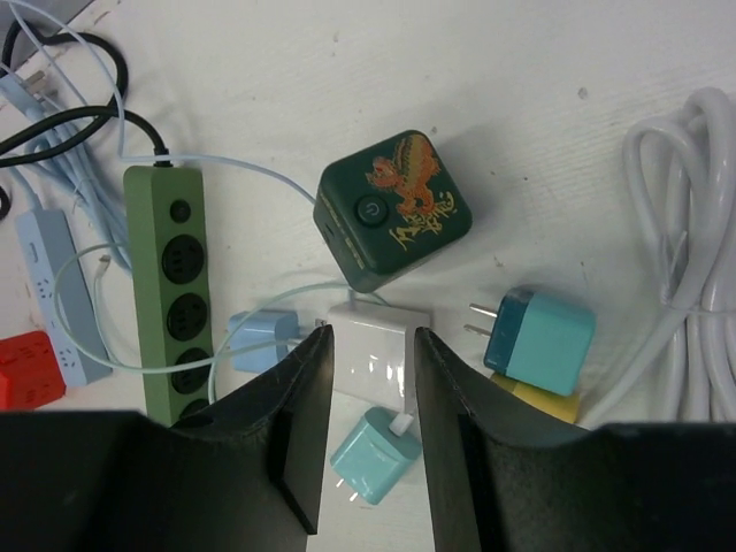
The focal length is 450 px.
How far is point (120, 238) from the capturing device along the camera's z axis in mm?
362

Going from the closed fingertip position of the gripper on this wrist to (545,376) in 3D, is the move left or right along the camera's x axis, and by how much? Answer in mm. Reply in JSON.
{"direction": "right", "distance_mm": 83}

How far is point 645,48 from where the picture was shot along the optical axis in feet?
0.642

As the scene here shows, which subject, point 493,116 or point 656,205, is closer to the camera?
point 656,205

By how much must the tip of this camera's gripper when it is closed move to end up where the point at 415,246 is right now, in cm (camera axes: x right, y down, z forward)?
(1.8, -3.4, 4.8)

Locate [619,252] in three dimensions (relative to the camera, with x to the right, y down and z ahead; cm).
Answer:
(11.7, -1.5, 21.7)

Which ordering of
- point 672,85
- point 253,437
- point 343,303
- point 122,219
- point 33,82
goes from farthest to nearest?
point 33,82 → point 122,219 → point 343,303 → point 672,85 → point 253,437

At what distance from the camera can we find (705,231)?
0.195m

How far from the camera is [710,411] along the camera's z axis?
21.2 cm

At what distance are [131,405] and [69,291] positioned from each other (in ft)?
0.412

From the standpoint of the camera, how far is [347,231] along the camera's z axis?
198mm

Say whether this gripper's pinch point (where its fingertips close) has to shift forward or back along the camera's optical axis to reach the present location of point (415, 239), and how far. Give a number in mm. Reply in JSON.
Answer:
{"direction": "forward", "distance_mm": 48}

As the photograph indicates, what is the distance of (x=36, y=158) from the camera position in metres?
0.368

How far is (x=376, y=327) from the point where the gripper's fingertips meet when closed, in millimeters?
106

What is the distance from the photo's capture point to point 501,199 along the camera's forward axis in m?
0.238

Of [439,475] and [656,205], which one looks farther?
[656,205]

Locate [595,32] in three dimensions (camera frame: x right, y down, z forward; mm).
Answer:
(99, -114, 203)

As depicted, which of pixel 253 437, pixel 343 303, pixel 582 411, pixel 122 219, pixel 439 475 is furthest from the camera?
pixel 122 219

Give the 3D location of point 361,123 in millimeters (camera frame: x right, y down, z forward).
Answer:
(-9, -94, 267)

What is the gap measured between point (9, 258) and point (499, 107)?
555 millimetres

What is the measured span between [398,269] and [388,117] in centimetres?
10.7

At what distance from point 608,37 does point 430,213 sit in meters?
0.113

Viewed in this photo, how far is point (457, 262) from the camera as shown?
257 mm

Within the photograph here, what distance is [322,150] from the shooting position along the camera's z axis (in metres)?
0.284

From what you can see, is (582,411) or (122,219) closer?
(582,411)

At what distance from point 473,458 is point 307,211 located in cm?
25.5

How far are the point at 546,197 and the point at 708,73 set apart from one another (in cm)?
8.0
